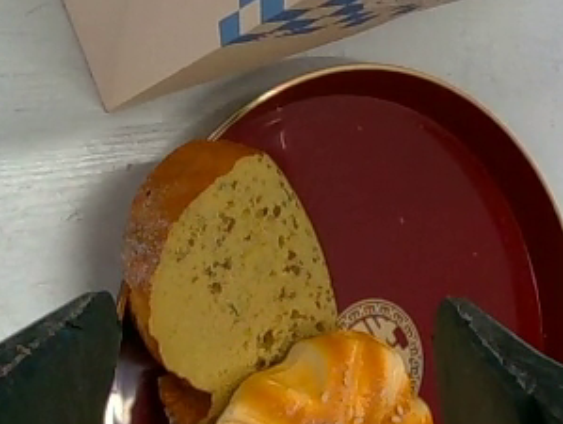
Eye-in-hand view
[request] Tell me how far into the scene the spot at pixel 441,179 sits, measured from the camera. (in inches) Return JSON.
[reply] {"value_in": 16}
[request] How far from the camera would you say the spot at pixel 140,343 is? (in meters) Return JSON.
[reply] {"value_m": 0.29}
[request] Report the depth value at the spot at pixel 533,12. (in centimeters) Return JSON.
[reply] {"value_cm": 48}
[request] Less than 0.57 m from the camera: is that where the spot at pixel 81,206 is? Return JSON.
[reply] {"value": true}
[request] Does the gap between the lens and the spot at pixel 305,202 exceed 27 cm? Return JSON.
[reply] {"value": true}
